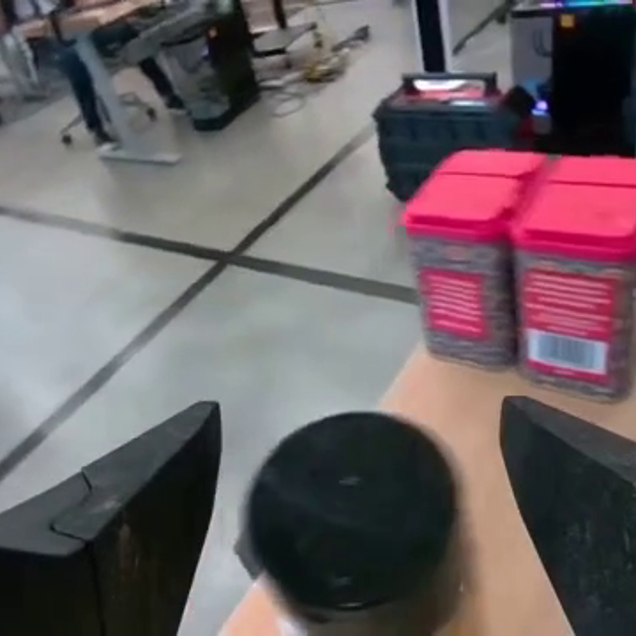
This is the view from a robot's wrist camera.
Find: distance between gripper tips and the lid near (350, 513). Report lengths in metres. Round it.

about 0.02 m

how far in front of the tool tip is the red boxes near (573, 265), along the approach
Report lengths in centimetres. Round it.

about 11 cm

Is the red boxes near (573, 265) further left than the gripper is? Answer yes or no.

no

